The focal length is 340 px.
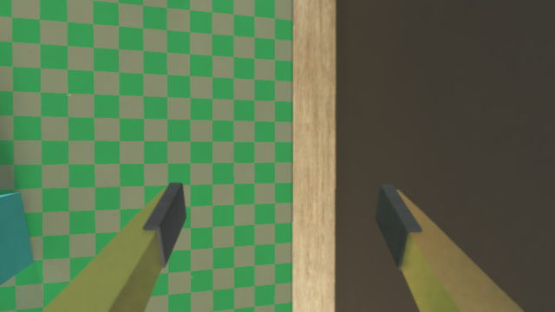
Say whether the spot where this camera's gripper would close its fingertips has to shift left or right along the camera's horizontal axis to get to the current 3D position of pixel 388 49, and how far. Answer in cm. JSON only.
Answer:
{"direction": "right", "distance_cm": 24.0}

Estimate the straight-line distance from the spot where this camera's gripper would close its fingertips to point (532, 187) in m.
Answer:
0.44

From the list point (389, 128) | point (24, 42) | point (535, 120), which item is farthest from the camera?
point (389, 128)

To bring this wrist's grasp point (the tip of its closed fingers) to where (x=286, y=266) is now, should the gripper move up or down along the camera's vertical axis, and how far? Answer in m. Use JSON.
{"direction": "down", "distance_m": 0.049}

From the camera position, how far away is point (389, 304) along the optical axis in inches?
28.78

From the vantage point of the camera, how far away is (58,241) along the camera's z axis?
0.17m

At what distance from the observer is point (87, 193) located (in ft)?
0.56

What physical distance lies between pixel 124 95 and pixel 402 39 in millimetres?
642

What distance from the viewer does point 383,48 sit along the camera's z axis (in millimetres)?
751

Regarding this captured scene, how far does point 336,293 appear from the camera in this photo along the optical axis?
1.00m

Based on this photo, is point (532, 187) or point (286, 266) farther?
point (532, 187)

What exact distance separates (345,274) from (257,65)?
86.8 centimetres

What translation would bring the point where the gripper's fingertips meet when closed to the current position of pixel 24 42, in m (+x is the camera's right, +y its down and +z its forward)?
(-0.124, -0.072, 0.043)

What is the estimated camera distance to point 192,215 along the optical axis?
18.4 centimetres

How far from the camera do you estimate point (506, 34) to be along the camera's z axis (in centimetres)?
45.8

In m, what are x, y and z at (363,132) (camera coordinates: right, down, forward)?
(0.216, -0.060, 0.840)

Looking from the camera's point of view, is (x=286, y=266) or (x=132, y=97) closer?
(x=132, y=97)

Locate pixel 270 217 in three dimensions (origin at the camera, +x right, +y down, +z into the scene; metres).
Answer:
(-0.004, 0.036, 0.195)

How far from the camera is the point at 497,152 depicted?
18.55 inches

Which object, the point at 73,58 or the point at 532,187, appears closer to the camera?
the point at 73,58

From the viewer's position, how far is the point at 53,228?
168 millimetres

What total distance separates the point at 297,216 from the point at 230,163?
32.23 inches

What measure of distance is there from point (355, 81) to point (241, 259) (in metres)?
0.77

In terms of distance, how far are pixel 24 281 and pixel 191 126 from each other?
111 mm

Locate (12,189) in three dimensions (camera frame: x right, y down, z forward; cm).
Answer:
(-12.9, 1.6, 16.3)

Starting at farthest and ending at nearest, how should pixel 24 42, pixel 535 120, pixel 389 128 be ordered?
pixel 389 128 > pixel 535 120 > pixel 24 42
